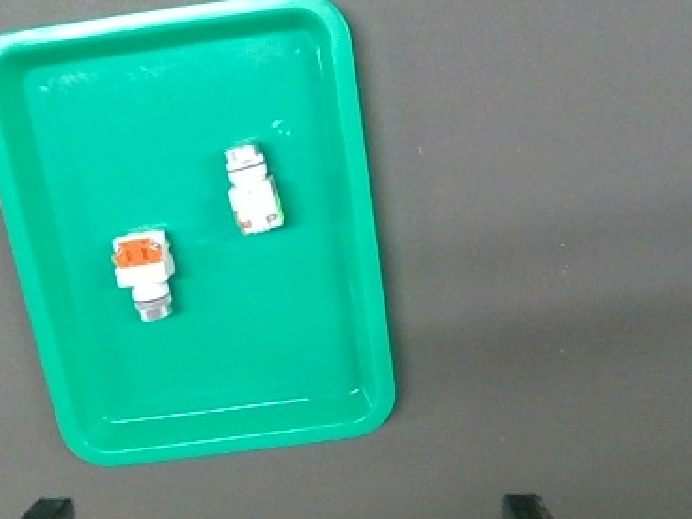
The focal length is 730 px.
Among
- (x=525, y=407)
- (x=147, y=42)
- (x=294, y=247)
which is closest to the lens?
(x=147, y=42)

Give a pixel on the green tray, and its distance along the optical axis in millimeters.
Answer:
(32, 72), 520 millimeters

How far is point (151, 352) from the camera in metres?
0.578

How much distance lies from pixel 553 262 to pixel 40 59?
406 millimetres

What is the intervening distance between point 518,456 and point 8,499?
1.416ft

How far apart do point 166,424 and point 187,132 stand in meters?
0.234

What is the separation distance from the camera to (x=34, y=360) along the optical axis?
1.897 ft

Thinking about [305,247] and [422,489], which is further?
[422,489]

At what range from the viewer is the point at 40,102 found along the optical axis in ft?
1.731

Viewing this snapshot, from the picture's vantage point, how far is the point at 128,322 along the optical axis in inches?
22.49

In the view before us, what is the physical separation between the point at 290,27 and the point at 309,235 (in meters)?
0.152

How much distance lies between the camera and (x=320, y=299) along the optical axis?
0.568 metres

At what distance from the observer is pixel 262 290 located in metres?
0.566

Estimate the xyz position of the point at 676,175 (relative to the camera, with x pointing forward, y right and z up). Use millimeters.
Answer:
(549, 248, 63)

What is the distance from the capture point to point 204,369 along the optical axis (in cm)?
58.2

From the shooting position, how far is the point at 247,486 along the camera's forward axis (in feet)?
1.998

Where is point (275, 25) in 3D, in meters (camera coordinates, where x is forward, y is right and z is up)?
(0.511, -0.049, 0.164)

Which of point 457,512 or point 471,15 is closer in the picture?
point 471,15
